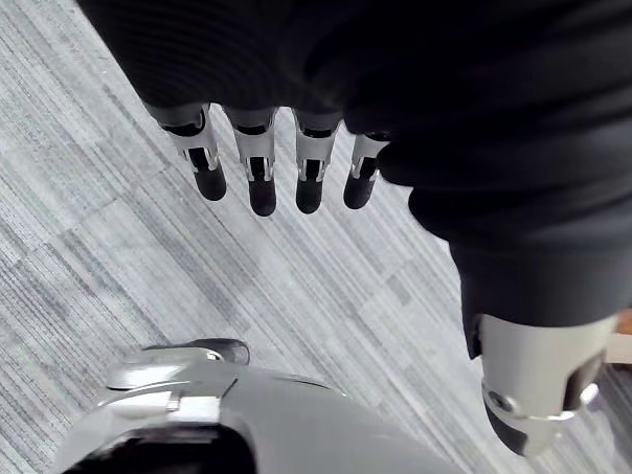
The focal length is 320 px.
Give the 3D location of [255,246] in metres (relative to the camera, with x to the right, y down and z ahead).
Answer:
(-0.113, 0.018, 0.593)

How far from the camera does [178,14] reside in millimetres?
63

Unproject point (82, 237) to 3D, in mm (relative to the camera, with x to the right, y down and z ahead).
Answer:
(-373, 1, 515)

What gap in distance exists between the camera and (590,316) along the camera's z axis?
60 mm

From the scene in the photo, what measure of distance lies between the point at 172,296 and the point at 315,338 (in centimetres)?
26.6

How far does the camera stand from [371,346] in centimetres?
62.7

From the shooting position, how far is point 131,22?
0.068 metres

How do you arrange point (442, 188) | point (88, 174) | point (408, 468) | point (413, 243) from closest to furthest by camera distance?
point (442, 188) < point (408, 468) < point (88, 174) < point (413, 243)

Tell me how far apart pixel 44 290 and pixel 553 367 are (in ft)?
2.072

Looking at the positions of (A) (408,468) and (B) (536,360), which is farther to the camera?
(A) (408,468)

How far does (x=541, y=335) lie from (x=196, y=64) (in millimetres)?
98

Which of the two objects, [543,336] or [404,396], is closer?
[543,336]

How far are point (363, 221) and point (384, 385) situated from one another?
33.8 cm

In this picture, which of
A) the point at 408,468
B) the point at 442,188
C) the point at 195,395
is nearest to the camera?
the point at 442,188

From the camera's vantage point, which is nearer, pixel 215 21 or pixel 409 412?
pixel 215 21

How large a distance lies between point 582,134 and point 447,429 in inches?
30.60

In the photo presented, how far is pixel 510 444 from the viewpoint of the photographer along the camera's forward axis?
0.311 feet

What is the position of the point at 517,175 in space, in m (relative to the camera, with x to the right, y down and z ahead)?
(0.032, -0.010, 0.050)

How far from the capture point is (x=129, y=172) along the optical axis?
1.799 feet

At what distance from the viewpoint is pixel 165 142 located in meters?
0.569

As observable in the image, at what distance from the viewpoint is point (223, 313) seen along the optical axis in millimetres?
557

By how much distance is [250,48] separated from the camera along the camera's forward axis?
0.068 m

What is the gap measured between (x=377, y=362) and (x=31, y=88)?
769 millimetres
